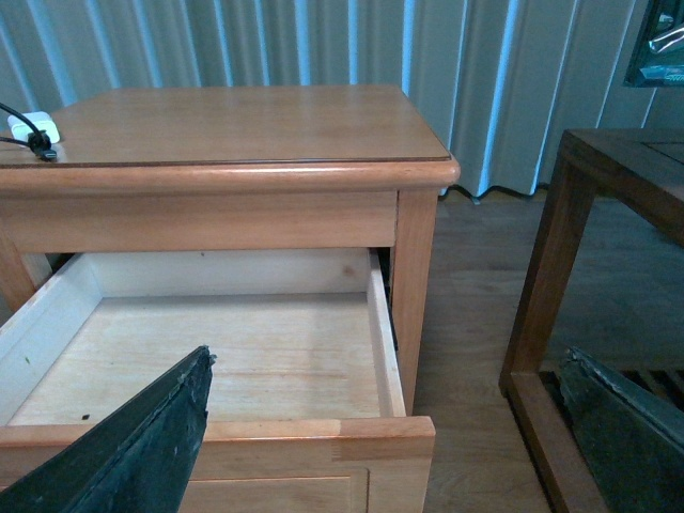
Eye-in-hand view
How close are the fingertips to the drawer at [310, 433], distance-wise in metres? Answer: 0.166 m.
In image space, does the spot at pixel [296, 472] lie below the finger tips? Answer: Yes.
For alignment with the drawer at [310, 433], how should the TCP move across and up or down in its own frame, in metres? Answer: 0.027 m to the left, 0.139 m down.
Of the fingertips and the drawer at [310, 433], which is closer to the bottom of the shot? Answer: The drawer at [310, 433].
